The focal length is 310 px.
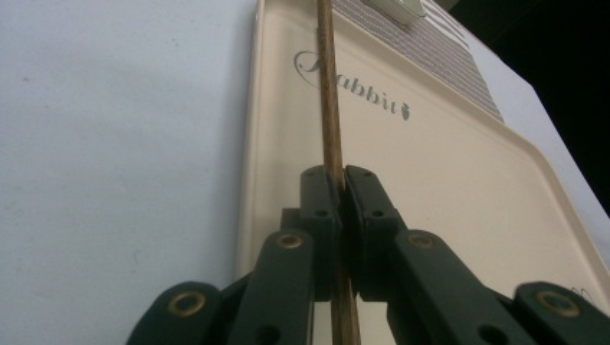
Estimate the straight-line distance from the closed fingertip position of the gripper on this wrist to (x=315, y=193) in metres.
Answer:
0.028

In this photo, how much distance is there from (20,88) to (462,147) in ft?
0.910

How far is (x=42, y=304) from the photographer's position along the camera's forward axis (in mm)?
76

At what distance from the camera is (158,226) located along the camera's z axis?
3.90 inches

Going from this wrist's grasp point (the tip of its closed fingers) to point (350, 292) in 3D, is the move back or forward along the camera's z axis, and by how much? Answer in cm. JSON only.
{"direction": "back", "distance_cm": 3.1}

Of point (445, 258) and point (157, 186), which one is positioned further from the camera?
point (157, 186)

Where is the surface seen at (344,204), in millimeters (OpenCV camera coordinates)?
(12, 10, 94)

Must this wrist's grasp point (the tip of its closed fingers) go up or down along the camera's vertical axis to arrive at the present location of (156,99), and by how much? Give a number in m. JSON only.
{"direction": "up", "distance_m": 0.035}

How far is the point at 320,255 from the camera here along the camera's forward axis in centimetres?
7.6

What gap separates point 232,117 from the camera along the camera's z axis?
0.444ft

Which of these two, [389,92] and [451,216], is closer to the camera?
[451,216]

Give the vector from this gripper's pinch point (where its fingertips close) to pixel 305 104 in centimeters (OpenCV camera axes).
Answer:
(-1.0, -4.4, 5.2)

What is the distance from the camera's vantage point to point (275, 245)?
69mm

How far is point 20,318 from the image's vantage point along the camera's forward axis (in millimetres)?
73

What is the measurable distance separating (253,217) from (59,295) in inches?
2.40

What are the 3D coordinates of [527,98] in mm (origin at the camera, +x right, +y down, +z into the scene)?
(379, -127, 529)

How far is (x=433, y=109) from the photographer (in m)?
0.263

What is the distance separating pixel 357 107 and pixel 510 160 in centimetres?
22.3

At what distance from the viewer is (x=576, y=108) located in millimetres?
1125

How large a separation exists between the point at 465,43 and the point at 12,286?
523 millimetres

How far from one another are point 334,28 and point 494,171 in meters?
0.192

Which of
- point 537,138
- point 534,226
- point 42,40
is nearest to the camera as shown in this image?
point 42,40

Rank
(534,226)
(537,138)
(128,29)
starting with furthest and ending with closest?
(537,138) → (534,226) → (128,29)

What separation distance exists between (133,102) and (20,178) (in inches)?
1.64

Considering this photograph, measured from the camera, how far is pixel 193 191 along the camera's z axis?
0.111m

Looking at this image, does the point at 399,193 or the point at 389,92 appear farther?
the point at 389,92

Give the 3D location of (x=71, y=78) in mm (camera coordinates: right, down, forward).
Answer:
(-79, -32, 104)
